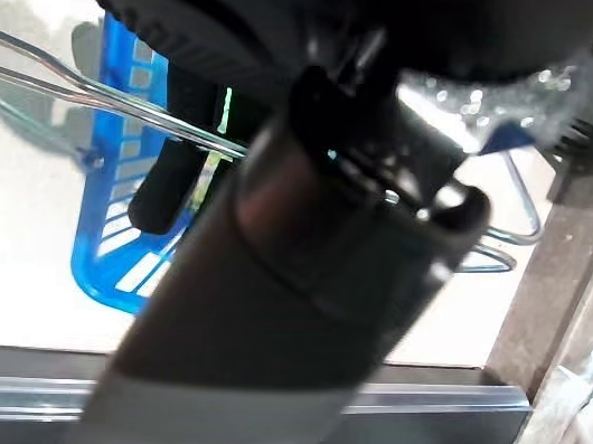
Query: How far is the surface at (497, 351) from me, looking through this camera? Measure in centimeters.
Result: 73.4 cm
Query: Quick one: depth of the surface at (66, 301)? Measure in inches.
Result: 19.4 in
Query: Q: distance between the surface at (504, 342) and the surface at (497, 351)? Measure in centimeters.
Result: 2.8 cm
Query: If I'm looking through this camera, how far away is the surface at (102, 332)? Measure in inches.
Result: 20.3 in
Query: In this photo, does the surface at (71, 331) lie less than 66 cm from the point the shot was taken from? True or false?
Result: true
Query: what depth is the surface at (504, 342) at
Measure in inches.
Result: 28.5 in
